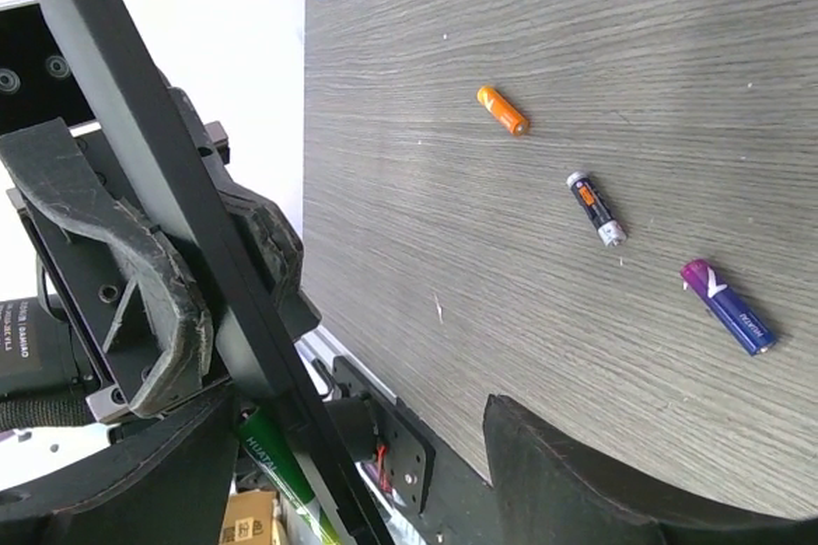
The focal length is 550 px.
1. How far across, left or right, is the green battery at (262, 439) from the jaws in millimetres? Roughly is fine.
left 24 mm
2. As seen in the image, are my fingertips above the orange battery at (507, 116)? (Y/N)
N
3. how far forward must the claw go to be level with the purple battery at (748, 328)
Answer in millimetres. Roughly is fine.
around 50 mm
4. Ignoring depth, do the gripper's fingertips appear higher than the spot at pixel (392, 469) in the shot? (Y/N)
Y
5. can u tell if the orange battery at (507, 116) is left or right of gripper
right
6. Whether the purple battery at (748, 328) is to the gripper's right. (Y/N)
Y
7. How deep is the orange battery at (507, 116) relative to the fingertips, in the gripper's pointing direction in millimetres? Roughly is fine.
around 207 mm
